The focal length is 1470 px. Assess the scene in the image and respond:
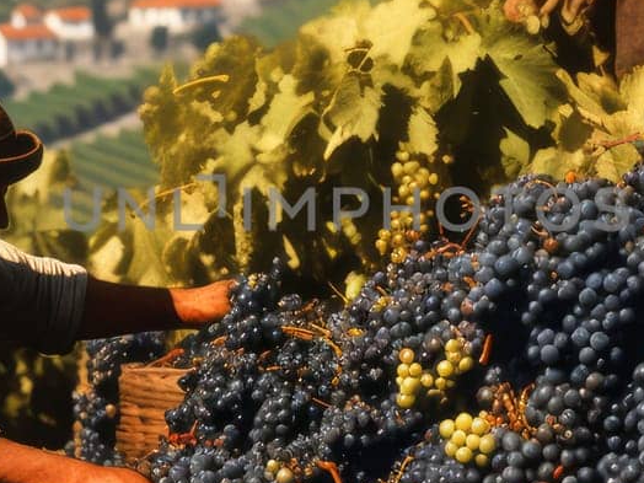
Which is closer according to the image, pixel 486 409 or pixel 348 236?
pixel 486 409

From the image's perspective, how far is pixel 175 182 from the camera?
409 cm

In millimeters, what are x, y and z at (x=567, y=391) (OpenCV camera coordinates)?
(380, 232, 2275)

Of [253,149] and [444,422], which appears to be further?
[253,149]

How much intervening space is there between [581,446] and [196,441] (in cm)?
77

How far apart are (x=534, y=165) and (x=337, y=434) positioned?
1.07 m

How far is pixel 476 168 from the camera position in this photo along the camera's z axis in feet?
12.1

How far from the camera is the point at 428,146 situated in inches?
134

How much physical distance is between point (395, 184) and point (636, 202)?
119 cm

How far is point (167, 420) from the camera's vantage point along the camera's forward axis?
2.84m

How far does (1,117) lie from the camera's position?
289 cm

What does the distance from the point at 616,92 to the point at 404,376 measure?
1.51m

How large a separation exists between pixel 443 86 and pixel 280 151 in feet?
1.49

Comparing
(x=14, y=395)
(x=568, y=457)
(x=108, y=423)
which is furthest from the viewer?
(x=14, y=395)

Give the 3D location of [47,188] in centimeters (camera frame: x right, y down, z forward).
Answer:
(-91, -18, 488)

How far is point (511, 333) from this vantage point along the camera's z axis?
94.9 inches

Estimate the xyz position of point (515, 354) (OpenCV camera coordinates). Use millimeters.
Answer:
(320, 187, 2423)

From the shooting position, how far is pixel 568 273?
230cm

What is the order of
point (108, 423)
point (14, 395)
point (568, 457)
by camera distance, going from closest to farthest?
point (568, 457) < point (108, 423) < point (14, 395)

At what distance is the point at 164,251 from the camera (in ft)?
13.6

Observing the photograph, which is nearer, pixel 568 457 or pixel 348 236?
pixel 568 457

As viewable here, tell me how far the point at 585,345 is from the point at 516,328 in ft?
0.47

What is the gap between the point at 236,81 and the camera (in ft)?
13.1
